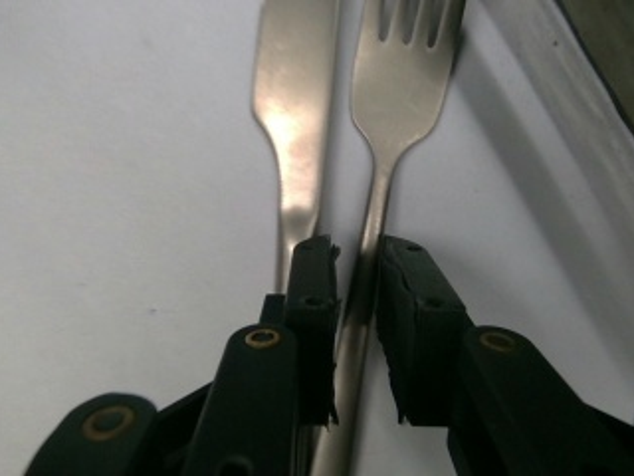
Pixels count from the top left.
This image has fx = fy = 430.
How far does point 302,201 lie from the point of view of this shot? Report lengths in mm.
Its depth is about 108 mm.
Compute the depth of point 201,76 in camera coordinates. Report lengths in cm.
That's 10.9 cm.
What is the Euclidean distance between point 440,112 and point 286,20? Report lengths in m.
Best guess: 0.044 m.
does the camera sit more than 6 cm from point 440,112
yep
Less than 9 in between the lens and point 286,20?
yep
